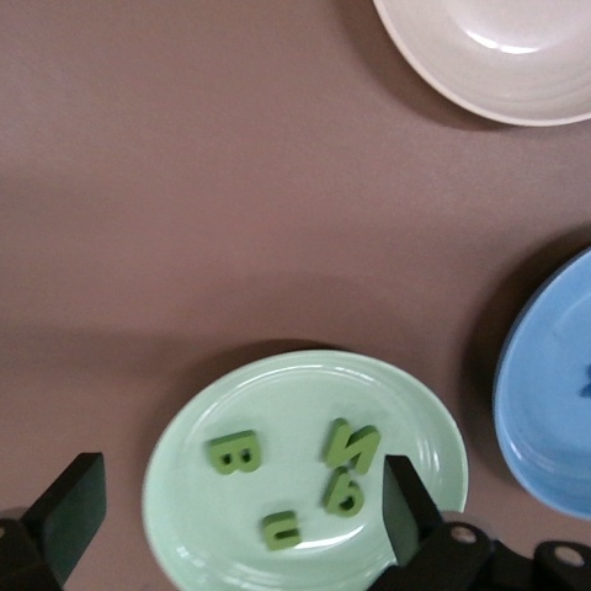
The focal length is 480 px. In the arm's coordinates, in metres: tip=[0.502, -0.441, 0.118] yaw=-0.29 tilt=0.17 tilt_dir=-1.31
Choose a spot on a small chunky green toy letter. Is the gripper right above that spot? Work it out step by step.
Small chunky green toy letter: pixel (235, 452)
Spot straight below the gripper: (237, 370)
Error right in the image ≈ -0.003 m
Error up in the image ≈ -0.059 m
Image right, in the arm's axes = (cos(yaw), sin(yaw)) = (cos(-0.29), sin(-0.29)) = (0.958, -0.286)
Image up, in the arm's axes = (-sin(yaw), cos(yaw)) = (0.286, 0.958)
Move = error right * image right + error up * image up = -0.003 * (0.958, -0.286) + (-0.059) * (0.286, 0.958) = (-0.020, -0.056) m
New position = tip + move = (0.502, -0.441) + (-0.020, -0.056) = (0.482, -0.497) m
Length of the move = sqrt((-0.020)^2 + (-0.056)^2) = 0.059 m
Lined up (within 0.02 m)? 0.059 >= 0.02, so no
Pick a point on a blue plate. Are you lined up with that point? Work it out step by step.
Blue plate: pixel (580, 381)
Spot straight below the gripper: (237, 370)
Error right in the image ≈ 0.224 m
Error up in the image ≈ -0.030 m
Image right, in the arm's axes = (cos(yaw), sin(yaw)) = (cos(-0.29), sin(-0.29)) = (0.958, -0.286)
Image up, in the arm's axes = (-sin(yaw), cos(yaw)) = (0.286, 0.958)
Move = error right * image right + error up * image up = 0.224 * (0.958, -0.286) + (-0.030) * (0.286, 0.958) = (0.206, -0.093) m
New position = tip + move = (0.502, -0.441) + (0.206, -0.093) = (0.708, -0.534) m
Length of the move = sqrt(0.206^2 + (-0.093)^2) = 0.226 m
Lined up (within 0.02 m)? 0.226 >= 0.02, so no
